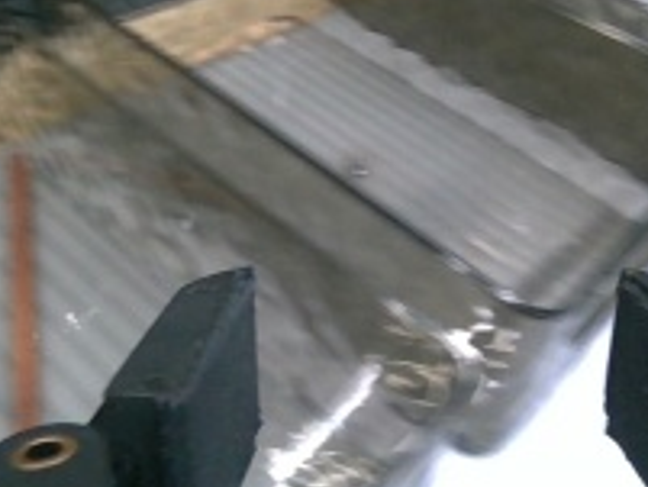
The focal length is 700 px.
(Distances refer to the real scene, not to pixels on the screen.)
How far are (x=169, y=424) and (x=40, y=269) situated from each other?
0.713 ft

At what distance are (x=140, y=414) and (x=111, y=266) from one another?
209 millimetres

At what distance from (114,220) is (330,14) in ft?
0.66

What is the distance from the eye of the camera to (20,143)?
307 mm

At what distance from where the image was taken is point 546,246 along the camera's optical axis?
0.30 metres

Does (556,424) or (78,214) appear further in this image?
(78,214)

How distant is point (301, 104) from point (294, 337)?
17.0 cm

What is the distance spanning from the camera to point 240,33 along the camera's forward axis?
0.39 metres

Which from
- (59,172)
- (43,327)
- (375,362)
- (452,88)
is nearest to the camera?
(375,362)

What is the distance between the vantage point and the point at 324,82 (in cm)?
37.1

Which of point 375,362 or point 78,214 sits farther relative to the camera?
point 78,214

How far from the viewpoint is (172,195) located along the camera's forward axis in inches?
8.83

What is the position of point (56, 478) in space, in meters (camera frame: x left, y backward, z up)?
(0.024, -0.063, -0.021)

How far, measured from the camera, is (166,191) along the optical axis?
0.23 metres

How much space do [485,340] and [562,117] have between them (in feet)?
0.60

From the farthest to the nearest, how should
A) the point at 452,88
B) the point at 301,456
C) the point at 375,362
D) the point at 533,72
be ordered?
1. the point at 452,88
2. the point at 533,72
3. the point at 301,456
4. the point at 375,362

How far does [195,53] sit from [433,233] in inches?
6.63

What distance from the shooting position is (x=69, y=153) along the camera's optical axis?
0.27m

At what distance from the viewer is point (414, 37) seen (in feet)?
1.22

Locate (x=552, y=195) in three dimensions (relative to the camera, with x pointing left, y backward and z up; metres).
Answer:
(-0.107, -0.319, 0.022)

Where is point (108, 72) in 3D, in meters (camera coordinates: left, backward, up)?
(0.080, -0.269, 0.064)

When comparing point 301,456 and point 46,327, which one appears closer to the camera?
point 301,456

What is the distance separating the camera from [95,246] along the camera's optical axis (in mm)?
277
